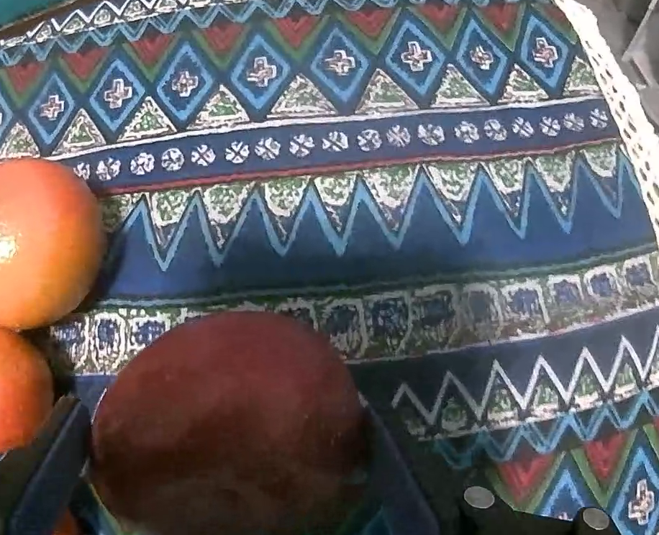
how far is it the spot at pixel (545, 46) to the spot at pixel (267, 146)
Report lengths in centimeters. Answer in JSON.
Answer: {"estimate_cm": 15.4}
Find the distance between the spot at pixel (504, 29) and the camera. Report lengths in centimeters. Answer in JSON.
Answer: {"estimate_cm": 19.2}
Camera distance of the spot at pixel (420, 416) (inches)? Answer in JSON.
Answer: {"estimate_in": 5.7}
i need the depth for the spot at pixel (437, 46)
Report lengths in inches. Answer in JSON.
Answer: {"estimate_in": 7.6}
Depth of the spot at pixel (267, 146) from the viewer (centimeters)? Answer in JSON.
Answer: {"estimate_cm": 18.4}
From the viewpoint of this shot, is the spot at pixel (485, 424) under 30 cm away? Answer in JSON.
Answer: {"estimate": true}
